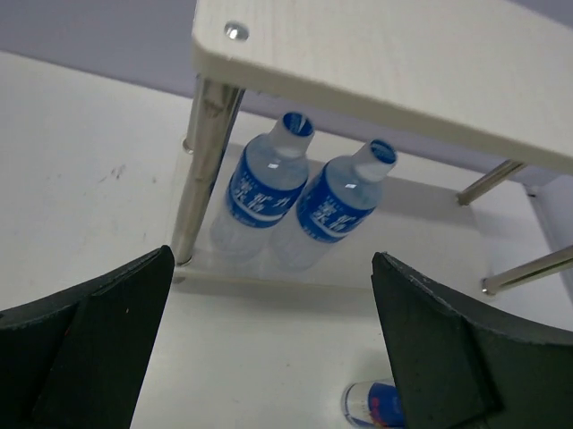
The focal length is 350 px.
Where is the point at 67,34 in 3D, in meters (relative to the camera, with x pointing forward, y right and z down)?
(0.498, -0.313, -0.263)

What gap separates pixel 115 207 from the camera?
18.23 inches

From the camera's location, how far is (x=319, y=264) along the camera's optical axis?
45.3 cm

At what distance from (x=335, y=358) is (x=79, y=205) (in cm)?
39.2

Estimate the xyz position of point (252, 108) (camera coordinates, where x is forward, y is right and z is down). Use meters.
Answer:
(0.620, -0.057, -0.192)

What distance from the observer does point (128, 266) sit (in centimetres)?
11.9

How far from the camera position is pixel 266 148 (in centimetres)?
28.0

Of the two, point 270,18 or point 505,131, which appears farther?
point 505,131

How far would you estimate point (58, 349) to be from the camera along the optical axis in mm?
75

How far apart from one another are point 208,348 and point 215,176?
254mm

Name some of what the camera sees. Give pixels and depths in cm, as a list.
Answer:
- shelf [402,63]: 20.8 cm

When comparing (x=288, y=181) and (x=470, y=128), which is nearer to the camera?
(x=470, y=128)

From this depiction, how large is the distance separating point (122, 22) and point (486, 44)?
0.46 m

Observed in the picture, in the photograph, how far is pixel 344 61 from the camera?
187 mm

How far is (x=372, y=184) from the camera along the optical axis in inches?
11.78

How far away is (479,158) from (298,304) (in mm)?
530

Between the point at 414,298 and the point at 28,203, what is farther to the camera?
the point at 28,203

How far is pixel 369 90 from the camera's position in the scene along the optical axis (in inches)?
7.20
